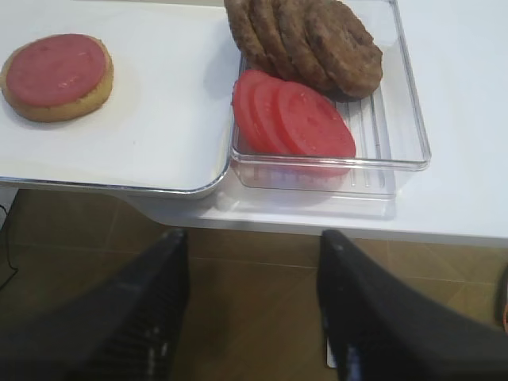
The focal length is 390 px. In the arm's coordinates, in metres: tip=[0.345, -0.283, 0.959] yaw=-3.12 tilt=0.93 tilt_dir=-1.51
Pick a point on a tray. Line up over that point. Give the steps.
Tray: at (208, 183)
Going straight down, the gripper lands at: (264, 336)
Gap right in the image ≈ -0.038 m
Gap up in the image ≈ 0.096 m
Image right, in the arm's axes = (cos(yaw), sin(yaw)) = (cos(-3.12), sin(-3.12)) = (-1.000, -0.022)
Image up, in the arm's axes = (-sin(yaw), cos(yaw)) = (0.022, -1.000)
Move = gap right × image right + gap up × image up = -0.038 × (-1.000, -0.022) + 0.096 × (0.022, -1.000) = (0.040, -0.095) m
Target = tip + move = (0.345, -0.283) + (0.040, -0.095) = (0.385, -0.378) m
Length of the move = √(0.040² + (-0.095)²) = 0.103 m
Lined up already (within 0.02 m)? 0.103 ≥ 0.02, so no
